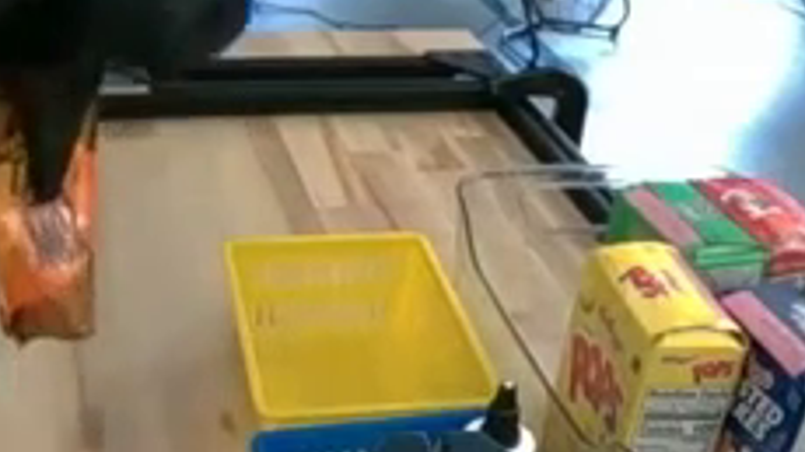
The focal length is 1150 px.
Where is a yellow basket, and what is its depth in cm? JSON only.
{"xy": [362, 352], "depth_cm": 62.7}
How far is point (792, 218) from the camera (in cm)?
52.8
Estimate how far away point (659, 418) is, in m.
0.45
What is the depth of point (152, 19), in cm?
42.5
